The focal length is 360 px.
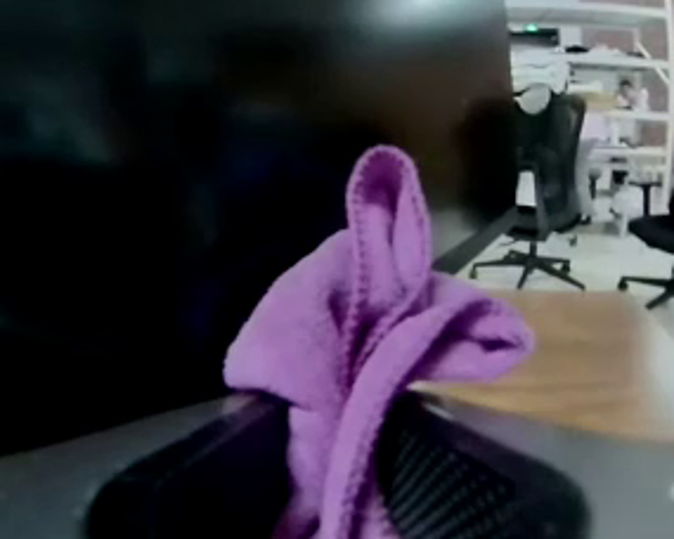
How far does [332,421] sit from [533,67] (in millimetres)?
1584

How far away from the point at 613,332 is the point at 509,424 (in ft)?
0.815

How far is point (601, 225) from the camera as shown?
2.426 m

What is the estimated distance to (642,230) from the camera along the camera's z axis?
1348 mm

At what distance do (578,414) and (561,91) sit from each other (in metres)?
1.501

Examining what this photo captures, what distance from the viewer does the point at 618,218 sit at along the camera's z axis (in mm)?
2324

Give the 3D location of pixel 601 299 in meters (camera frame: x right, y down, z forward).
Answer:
(0.246, 0.033, 0.297)

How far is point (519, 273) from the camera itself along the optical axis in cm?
193.3

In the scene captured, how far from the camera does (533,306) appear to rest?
292 mm

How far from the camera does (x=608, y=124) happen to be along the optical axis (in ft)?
6.804

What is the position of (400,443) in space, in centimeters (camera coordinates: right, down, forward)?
(1.8, 4.8, 9.5)

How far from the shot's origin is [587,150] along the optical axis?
4.564 ft

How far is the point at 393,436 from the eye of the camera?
97 mm

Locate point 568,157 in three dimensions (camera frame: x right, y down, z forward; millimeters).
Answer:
(1005, -454, 1351)

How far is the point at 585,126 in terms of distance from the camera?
6.727ft
